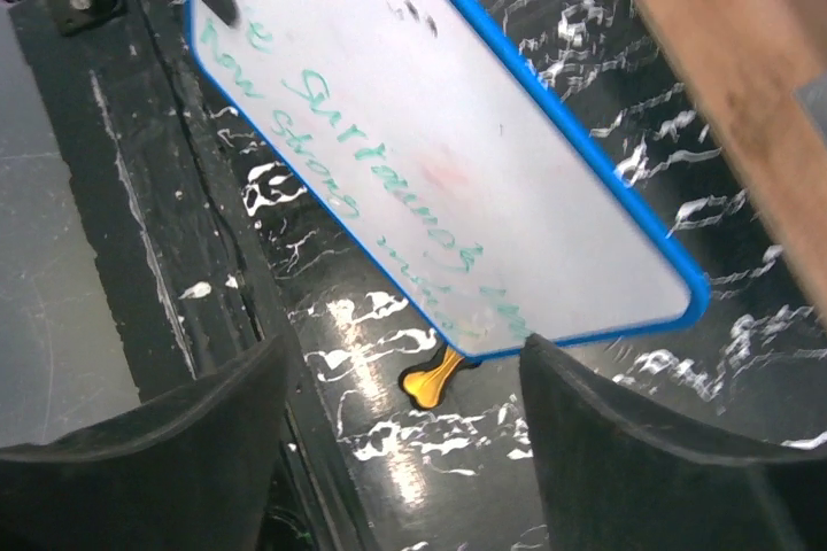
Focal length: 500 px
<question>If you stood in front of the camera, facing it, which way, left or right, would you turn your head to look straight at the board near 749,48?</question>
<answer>left</answer>
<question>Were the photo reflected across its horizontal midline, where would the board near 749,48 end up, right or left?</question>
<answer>right</answer>
